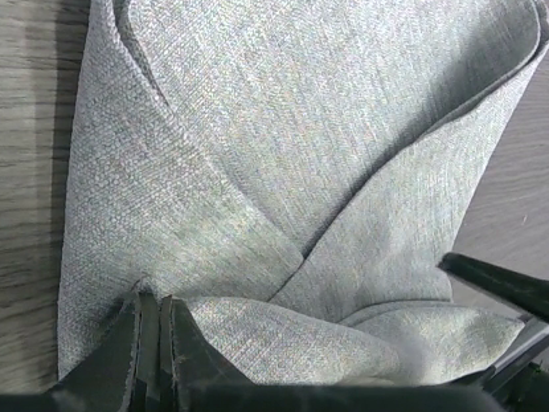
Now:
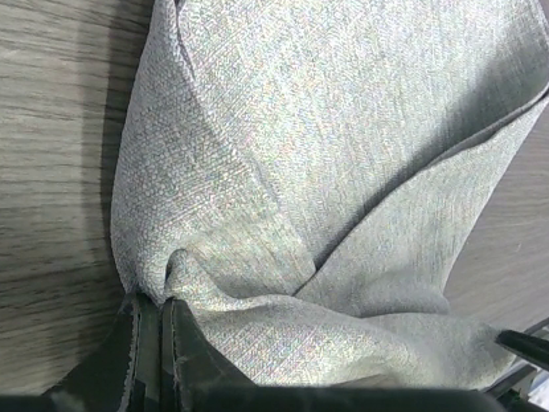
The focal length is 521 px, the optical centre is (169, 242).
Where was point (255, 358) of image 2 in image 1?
hidden
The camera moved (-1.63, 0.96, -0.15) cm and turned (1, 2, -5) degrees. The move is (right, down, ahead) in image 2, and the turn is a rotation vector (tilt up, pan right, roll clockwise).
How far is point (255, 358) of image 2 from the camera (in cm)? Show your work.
Match in image 1: hidden, so can't triangulate
Depth by eye ≈ 16.4 cm
